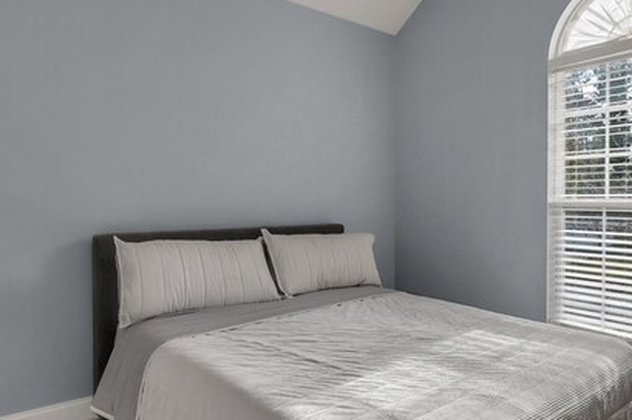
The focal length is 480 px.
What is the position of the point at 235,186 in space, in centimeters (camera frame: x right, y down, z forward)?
(-50, -16, 319)

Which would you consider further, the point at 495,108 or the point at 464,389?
the point at 495,108

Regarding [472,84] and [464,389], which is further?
[472,84]

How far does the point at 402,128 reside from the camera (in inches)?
155

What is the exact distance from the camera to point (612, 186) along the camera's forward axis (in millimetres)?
2675

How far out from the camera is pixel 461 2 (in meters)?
3.40

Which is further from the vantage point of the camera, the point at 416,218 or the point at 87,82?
the point at 416,218

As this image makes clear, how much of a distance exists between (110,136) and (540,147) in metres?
2.54

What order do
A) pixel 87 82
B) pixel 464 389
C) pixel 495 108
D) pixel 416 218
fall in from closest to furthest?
pixel 464 389 < pixel 87 82 < pixel 495 108 < pixel 416 218

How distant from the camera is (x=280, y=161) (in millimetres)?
3380

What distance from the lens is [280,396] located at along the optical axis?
1.46m

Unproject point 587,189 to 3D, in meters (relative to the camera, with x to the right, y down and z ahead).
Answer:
(1.66, -0.13, 2.80)

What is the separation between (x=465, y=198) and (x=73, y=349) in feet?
8.52

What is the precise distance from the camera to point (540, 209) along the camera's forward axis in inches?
117

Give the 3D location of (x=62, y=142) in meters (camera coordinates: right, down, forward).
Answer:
(-1.28, -0.34, 2.61)

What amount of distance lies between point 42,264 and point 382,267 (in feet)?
7.82

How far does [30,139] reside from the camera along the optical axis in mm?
2534

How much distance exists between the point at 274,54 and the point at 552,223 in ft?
7.04

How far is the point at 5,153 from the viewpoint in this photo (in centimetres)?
248

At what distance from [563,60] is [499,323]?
1750 millimetres

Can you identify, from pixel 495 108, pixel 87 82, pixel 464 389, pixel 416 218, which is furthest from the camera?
pixel 416 218

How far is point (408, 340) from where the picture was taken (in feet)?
6.47

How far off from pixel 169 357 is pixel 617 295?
2416 mm
